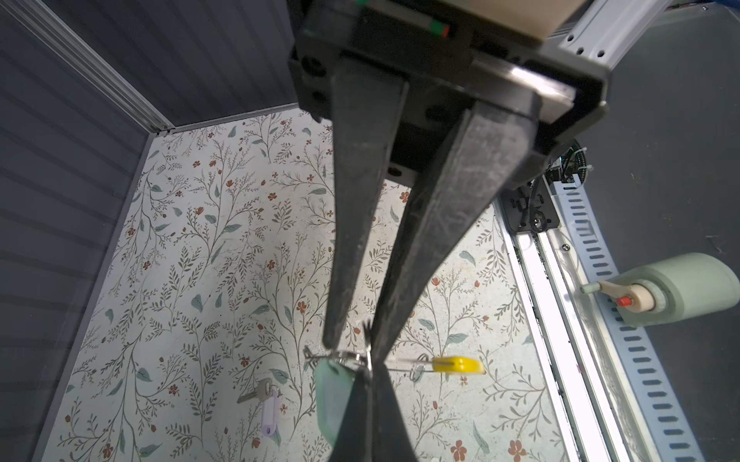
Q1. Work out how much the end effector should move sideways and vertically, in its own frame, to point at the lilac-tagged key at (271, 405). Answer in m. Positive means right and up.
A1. -0.132, -0.269

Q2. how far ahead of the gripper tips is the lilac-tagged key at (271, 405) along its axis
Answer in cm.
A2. 15.7

